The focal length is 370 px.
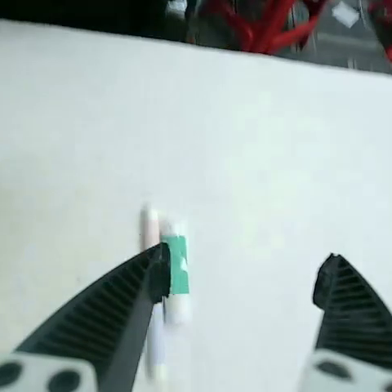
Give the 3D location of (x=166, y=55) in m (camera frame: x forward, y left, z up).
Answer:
(0.400, 0.032, 0.152)

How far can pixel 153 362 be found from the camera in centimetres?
29.8

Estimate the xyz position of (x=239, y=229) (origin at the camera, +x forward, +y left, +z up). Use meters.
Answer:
(0.358, -0.042, -0.032)

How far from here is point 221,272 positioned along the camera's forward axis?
33.8cm

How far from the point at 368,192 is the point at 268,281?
170 millimetres

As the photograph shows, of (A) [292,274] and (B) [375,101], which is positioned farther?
(B) [375,101]

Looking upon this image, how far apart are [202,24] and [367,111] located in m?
1.039

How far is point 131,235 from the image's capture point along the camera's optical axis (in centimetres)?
32.5

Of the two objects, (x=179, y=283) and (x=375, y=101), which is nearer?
(x=179, y=283)

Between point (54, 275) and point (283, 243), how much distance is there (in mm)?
214

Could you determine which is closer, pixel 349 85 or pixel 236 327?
pixel 236 327

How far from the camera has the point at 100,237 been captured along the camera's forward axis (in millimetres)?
316

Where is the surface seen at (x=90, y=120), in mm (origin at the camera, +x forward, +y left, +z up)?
(350, 100, 72)

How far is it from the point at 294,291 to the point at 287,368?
0.220 feet

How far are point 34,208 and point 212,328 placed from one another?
0.184 m

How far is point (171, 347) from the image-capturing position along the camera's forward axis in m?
0.305

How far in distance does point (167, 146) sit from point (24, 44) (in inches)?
6.87

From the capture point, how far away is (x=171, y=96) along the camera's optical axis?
1.261 ft

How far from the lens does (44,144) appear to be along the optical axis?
33.1 centimetres

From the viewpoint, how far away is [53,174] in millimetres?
324

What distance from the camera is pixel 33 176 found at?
1.047ft
